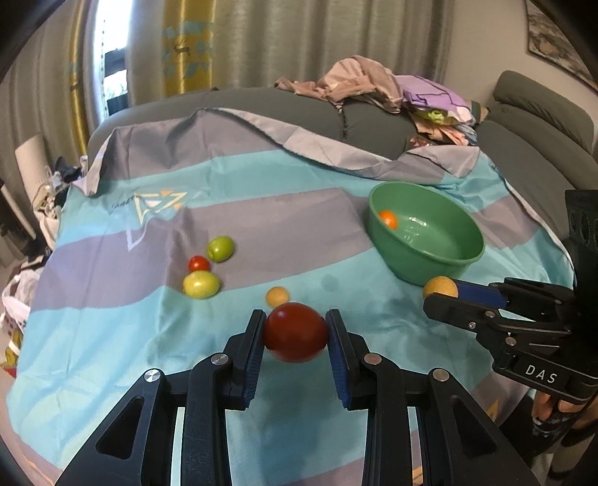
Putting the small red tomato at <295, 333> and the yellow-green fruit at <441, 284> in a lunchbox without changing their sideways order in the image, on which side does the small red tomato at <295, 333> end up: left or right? left
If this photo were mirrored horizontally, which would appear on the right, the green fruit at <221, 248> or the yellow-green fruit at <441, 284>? the green fruit
